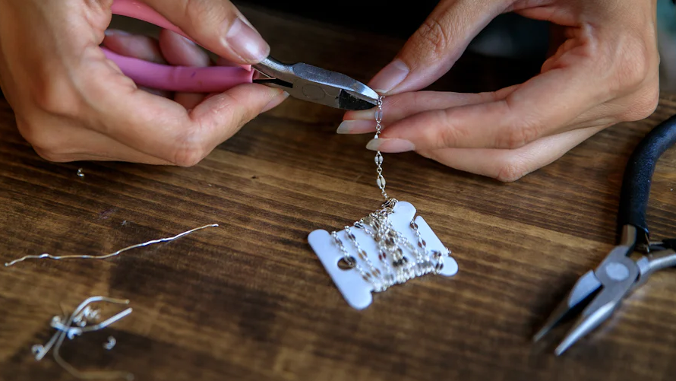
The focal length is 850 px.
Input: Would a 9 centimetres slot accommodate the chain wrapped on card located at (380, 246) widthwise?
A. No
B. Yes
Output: B
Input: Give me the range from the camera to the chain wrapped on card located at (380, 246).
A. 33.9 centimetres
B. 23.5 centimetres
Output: A
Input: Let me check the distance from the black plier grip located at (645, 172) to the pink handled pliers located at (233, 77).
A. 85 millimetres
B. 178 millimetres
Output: B
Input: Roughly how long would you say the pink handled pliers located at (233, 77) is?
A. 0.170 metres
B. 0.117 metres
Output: B
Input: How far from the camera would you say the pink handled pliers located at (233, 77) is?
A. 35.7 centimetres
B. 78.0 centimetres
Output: A
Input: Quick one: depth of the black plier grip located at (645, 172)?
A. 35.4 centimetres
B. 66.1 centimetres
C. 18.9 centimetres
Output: A
